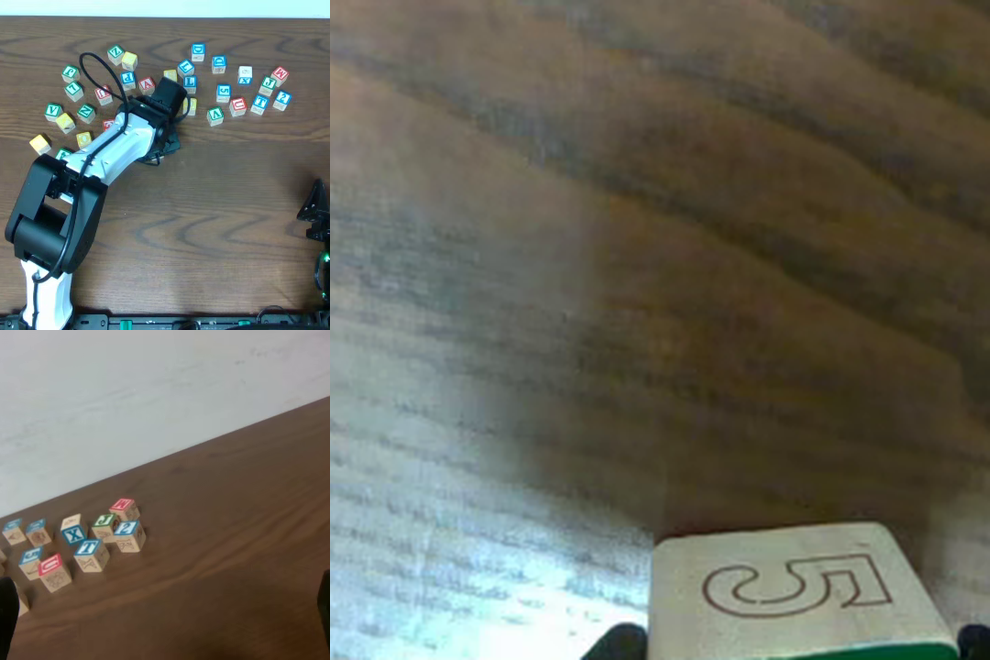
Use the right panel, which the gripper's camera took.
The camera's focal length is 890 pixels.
What is the depth value of the spot at (416, 634)? Roughly 115 millimeters from the viewpoint.
What distance is the spot at (624, 208) from the camera at? Estimated at 104 millimeters.
Say the depth of the spot at (683, 601). Close to 92 millimeters.
